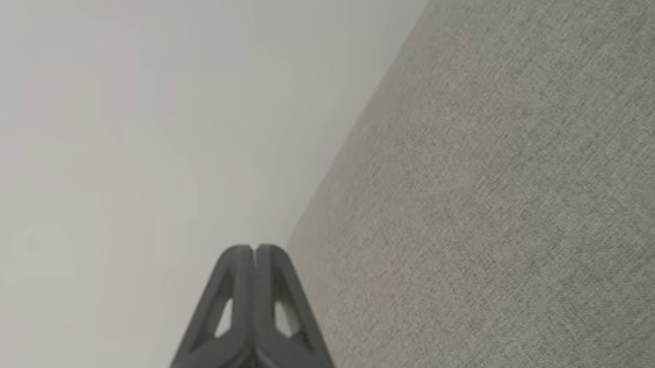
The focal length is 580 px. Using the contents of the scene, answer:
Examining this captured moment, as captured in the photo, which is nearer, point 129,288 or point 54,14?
point 54,14

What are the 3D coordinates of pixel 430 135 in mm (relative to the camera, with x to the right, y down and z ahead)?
(54, -26, 318)

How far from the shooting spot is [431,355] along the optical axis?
25.6cm

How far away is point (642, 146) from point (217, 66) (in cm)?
46.2

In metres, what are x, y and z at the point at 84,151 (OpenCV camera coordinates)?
(-0.267, -0.034, 0.604)

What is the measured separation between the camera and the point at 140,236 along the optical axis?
0.636 metres

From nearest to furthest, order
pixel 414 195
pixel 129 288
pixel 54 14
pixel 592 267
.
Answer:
pixel 592 267 → pixel 414 195 → pixel 54 14 → pixel 129 288

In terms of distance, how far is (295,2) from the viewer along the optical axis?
57.5cm

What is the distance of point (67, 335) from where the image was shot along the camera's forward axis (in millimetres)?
676

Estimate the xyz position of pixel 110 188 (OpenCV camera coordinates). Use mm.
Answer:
(-238, 5, 608)

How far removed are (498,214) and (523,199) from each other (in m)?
0.014

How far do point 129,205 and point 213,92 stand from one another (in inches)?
6.14

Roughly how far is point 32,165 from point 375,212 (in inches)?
17.12

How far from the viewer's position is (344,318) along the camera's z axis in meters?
0.335

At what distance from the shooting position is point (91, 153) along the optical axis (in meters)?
0.604

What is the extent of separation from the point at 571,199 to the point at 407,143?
0.435 feet

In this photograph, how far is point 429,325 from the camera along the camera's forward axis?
26.3 cm

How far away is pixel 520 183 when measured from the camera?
242mm

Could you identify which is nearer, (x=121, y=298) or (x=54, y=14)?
(x=54, y=14)

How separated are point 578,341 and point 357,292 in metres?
0.150

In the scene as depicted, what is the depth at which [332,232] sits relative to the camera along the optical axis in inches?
15.71

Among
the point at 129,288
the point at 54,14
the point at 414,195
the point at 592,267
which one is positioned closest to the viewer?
the point at 592,267

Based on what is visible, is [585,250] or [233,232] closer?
[585,250]
